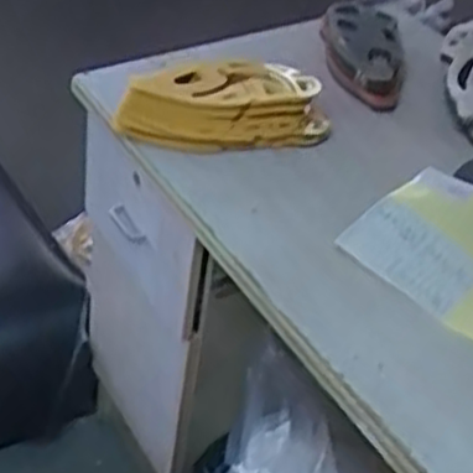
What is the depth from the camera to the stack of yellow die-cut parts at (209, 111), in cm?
112.0
